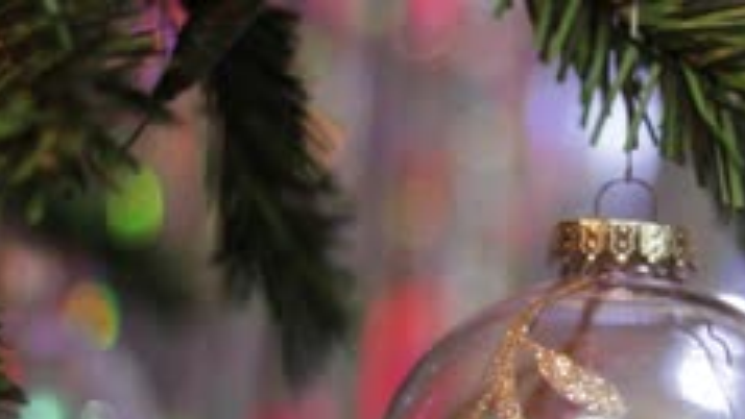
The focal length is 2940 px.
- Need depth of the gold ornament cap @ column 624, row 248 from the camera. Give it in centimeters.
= 49.8
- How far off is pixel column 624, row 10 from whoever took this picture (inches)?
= 16.9
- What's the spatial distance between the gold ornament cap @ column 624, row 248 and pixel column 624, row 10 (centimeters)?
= 7.6
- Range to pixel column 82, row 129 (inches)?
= 13.9
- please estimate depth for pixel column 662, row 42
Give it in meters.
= 0.429
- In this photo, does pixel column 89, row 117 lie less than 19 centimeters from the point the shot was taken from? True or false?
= false
